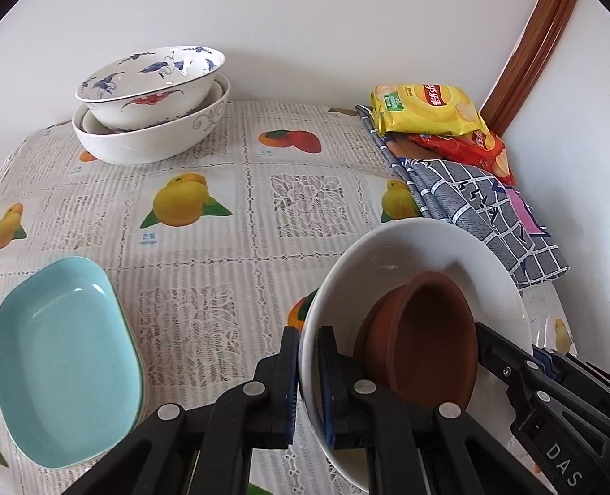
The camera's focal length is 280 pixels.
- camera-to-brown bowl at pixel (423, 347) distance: 4.5 in
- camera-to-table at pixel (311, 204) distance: 11.1 in
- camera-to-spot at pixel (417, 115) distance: 13.7 in
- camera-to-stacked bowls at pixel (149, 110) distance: 8.2 in
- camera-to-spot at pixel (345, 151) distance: 14.1 in
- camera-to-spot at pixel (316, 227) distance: 10.5 in
